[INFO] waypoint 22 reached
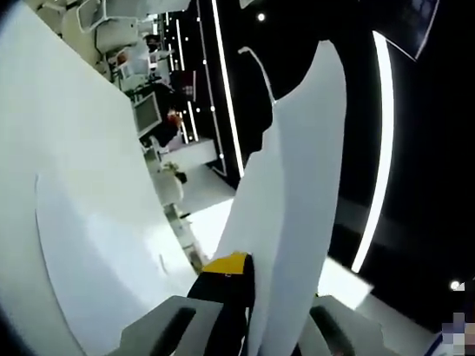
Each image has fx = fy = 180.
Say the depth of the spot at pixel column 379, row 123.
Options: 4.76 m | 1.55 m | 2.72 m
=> 1.55 m
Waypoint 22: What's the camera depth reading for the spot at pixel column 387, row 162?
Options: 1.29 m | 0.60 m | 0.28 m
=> 1.29 m
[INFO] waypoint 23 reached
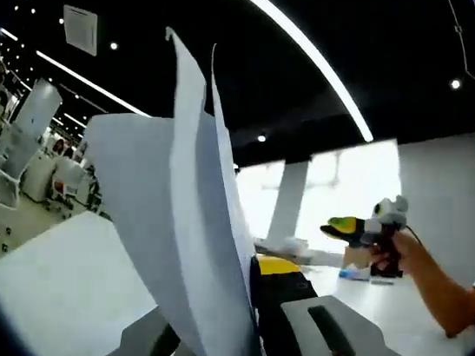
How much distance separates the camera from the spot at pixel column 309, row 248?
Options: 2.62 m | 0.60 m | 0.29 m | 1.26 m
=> 2.62 m
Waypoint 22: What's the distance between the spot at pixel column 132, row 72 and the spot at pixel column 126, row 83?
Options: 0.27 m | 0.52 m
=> 0.27 m
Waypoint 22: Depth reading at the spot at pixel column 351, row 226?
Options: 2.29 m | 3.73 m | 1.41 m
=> 2.29 m
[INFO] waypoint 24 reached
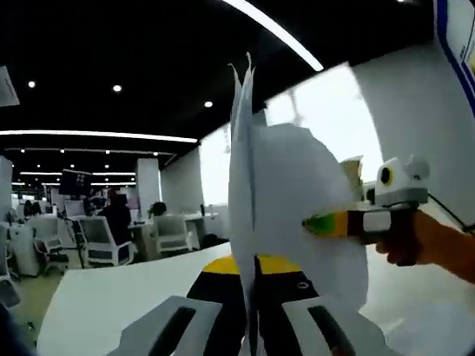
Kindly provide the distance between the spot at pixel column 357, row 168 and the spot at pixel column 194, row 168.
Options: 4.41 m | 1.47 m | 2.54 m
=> 4.41 m
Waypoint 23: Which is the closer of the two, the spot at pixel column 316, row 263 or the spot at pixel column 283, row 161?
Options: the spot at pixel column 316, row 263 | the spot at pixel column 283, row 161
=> the spot at pixel column 316, row 263
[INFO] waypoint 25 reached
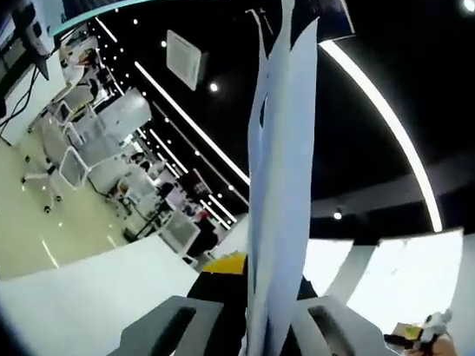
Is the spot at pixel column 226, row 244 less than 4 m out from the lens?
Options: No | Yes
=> No
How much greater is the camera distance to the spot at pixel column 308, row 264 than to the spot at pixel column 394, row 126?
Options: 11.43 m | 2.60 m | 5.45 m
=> 2.60 m
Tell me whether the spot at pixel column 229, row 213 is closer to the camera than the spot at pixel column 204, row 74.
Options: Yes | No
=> No
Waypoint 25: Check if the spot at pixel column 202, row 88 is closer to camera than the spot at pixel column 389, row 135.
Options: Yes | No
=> No
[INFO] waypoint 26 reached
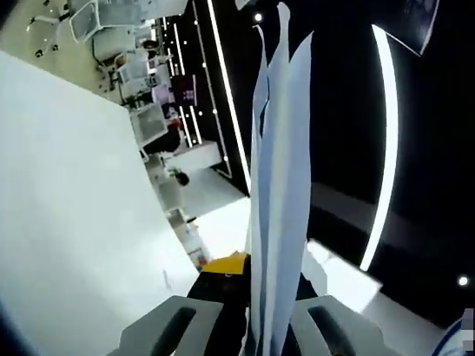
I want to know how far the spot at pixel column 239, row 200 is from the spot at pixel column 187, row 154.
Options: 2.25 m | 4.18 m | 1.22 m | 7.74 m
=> 2.25 m
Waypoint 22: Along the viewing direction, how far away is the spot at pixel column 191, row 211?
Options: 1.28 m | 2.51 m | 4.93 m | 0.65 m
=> 4.93 m
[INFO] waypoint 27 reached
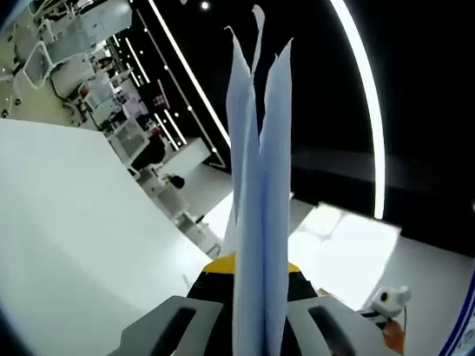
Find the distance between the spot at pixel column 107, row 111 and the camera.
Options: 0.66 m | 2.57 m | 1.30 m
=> 2.57 m
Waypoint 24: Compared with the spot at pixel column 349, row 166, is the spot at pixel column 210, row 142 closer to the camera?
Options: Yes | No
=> No
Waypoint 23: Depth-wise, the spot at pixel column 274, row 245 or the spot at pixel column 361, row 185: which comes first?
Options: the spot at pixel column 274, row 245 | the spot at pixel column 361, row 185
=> the spot at pixel column 361, row 185
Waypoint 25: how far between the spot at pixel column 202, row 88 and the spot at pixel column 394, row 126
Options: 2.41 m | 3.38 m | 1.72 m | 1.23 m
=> 3.38 m
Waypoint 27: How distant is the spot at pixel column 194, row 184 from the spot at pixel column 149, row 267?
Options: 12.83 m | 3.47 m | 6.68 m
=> 6.68 m
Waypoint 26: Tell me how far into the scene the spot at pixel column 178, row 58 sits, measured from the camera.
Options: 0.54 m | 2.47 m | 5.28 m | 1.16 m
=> 5.28 m
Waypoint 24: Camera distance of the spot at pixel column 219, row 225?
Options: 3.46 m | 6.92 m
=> 3.46 m
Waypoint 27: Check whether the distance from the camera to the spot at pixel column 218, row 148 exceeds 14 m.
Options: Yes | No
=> No
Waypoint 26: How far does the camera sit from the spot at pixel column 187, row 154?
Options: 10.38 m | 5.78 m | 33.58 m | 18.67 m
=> 5.78 m
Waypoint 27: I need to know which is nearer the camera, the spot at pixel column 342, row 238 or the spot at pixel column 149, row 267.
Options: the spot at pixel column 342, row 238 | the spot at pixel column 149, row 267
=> the spot at pixel column 149, row 267
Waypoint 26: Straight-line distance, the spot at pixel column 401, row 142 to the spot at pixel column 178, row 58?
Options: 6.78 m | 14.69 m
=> 6.78 m
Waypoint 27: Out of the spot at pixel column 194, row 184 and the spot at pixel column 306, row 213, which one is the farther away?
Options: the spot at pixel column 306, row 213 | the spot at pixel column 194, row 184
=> the spot at pixel column 194, row 184
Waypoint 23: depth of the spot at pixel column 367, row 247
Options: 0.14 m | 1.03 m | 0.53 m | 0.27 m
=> 0.27 m
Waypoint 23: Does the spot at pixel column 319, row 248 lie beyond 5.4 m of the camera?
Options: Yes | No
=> No
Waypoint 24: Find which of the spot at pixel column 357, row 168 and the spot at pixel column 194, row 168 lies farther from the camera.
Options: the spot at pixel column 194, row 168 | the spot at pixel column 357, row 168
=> the spot at pixel column 194, row 168
